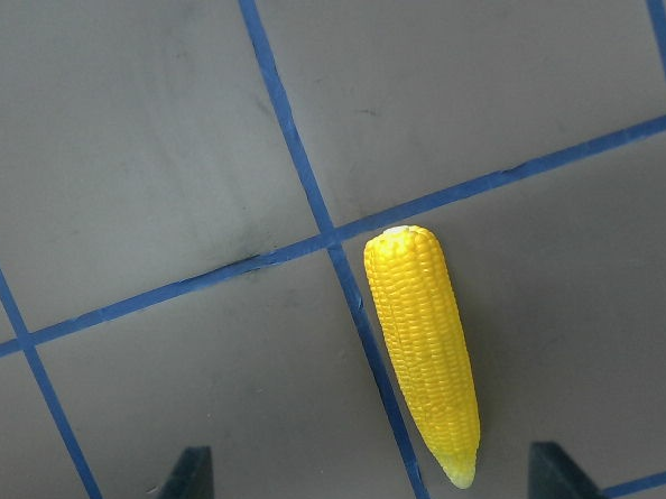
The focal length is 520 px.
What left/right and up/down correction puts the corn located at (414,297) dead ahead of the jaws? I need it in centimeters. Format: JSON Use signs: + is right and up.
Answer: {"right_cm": 4.1, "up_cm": 2.5}
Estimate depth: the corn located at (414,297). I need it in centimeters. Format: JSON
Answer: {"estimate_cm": 31.4}
